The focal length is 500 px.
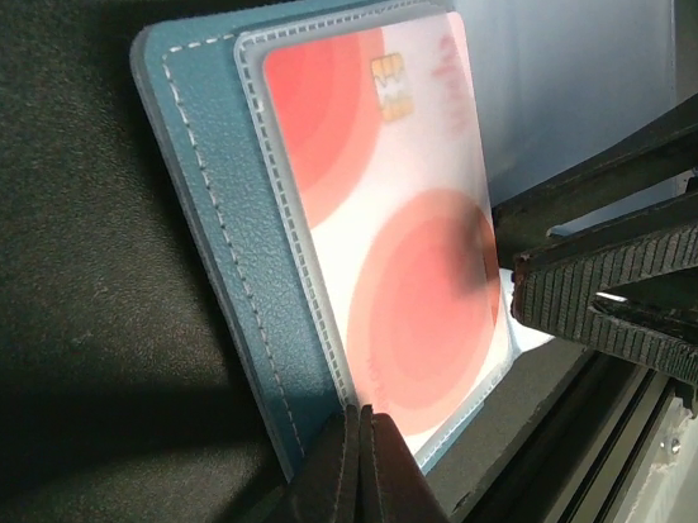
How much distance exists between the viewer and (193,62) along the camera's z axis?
0.214ft

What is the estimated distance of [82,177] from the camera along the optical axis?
65mm

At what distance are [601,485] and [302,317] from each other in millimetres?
199

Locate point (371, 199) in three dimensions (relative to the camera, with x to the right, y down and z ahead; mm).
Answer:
(4, -11, 91)

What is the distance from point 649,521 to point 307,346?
0.28 m

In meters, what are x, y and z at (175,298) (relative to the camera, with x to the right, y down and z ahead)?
(-0.026, 0.006, 0.075)

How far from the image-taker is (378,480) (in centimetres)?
6.5

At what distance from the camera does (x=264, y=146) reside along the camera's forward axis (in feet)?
0.24

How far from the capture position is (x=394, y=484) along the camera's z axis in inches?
2.51

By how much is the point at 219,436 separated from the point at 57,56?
0.06 metres

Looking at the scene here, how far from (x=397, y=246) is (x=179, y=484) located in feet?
0.18

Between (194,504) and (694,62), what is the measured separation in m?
0.34

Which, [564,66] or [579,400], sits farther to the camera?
[579,400]

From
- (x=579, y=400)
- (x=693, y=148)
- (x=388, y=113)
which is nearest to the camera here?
(x=388, y=113)

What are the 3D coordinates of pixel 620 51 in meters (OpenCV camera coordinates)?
(0.100, -0.078, 0.181)

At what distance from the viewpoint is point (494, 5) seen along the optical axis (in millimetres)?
121

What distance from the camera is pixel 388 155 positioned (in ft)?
0.30

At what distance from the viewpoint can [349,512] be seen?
0.06 meters

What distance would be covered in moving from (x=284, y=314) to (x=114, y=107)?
0.127 ft

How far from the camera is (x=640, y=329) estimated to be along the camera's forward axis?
101mm

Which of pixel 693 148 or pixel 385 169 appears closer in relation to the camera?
pixel 385 169

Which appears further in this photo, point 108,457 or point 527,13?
point 527,13

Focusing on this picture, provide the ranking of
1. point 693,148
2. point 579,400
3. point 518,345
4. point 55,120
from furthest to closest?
1. point 579,400
2. point 518,345
3. point 693,148
4. point 55,120
